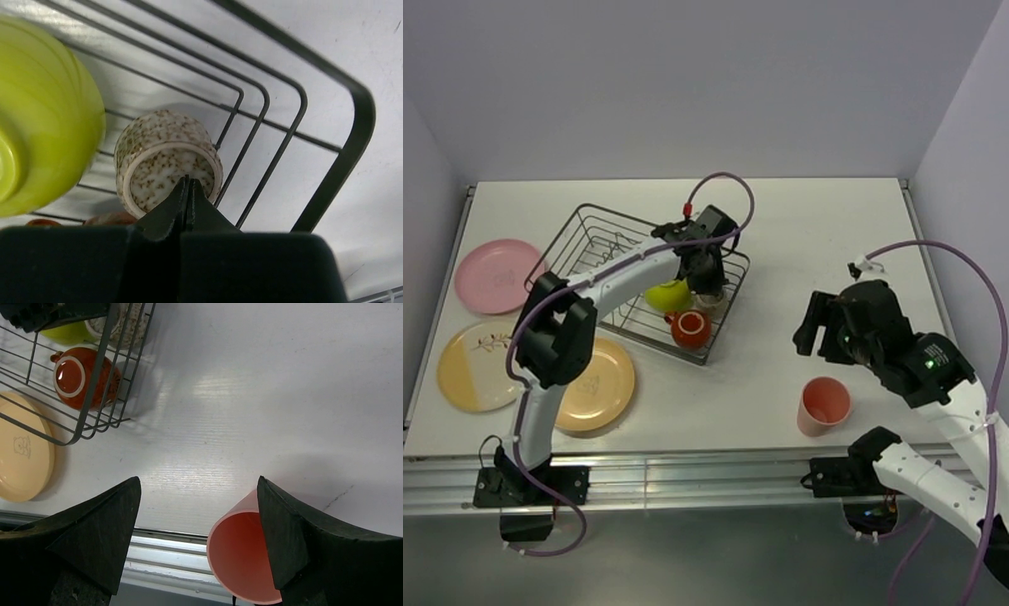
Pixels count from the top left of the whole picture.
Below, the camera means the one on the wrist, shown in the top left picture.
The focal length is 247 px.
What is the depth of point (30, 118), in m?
0.103
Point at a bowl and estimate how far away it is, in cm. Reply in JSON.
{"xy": [44, 119], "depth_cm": 10.8}
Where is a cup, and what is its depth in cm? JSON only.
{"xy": [167, 161], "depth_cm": 13.8}
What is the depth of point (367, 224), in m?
0.329
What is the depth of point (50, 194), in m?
0.128
